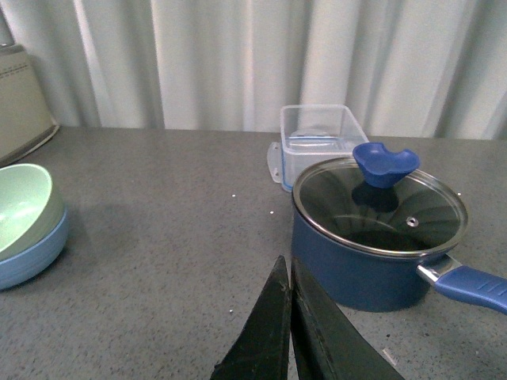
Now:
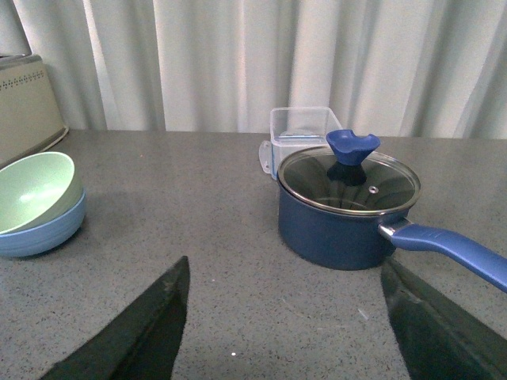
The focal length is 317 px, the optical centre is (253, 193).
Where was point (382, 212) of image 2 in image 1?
[423, 253]
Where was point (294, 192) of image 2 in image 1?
[313, 222]
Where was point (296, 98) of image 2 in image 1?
[309, 94]
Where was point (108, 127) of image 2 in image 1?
[103, 124]
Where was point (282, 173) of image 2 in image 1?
[297, 193]
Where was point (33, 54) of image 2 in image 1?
[16, 44]
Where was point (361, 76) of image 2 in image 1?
[382, 70]
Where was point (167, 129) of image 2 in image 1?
[166, 127]
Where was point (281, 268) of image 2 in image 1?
hidden
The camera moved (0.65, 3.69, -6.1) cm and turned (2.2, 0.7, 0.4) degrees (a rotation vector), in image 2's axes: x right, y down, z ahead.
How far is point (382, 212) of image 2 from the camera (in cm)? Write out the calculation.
Match in image 1: (423, 253)
Lens distortion: small
With the camera's turn undone = (423, 253) rotated by (-2.2, -0.7, -0.4) degrees = (420, 264)
Disparity in y = 264 - 212 = 52 px
Pixels from centre = 264 - 193 = 71 px
Depth = (focal length * move down - pixels from centre * move ahead) / disparity = (317 * 3.69 - 71 * (-6.1)) / 52 = (1169.73 - (-433.1)) / 52 = 1602.83 / 52 = 30.8 cm
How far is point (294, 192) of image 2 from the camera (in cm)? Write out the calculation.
Match in image 1: (313, 222)
Lens distortion: small
With the camera's turn undone = (313, 222) rotated by (-2.2, -0.7, -0.4) degrees = (309, 234)
Disparity in y = 234 - 192 = 42 px
Pixels from centre = 234 - 193 = 41 px
Depth = (focal length * move down - pixels from centre * move ahead) / disparity = (317 * 3.69 - 41 * (-6.1)) / 42 = (1169.73 - (-250.1)) / 42 = 1419.83 / 42 = 33.8 cm
